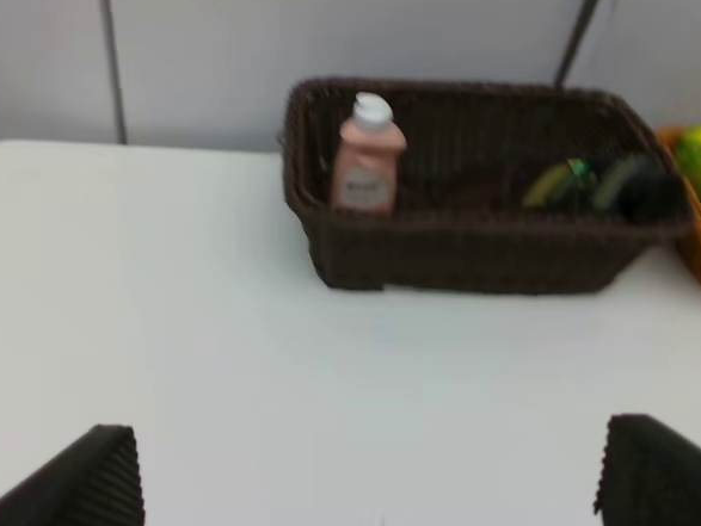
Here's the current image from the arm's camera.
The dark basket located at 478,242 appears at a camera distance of 20.0 inches.
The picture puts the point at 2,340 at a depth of 19.7 inches.
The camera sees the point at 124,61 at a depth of 25.5 inches.
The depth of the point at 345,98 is 24.4 inches.
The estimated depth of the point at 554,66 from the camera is 26.0 inches.
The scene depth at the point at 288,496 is 17.2 inches.
